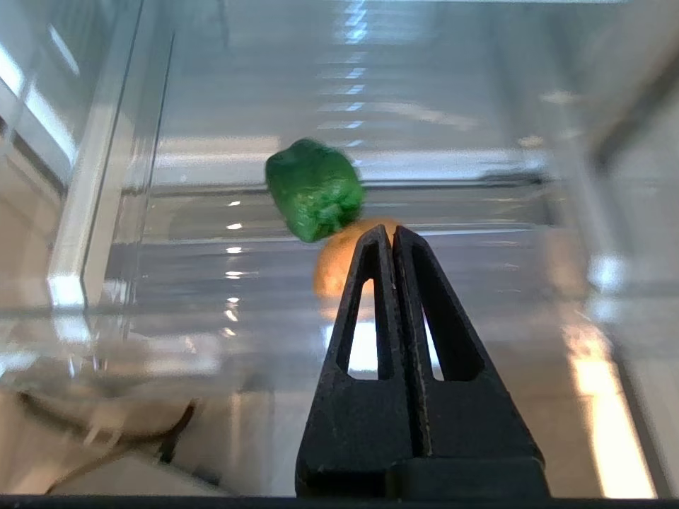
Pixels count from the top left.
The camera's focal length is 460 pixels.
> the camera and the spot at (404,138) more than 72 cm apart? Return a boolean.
False
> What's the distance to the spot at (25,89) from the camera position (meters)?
0.389 m
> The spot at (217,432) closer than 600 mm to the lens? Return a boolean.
False
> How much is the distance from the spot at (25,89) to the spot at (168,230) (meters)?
0.171 m
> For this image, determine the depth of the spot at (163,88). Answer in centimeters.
47.0 cm
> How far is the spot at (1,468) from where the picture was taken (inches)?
44.9 in
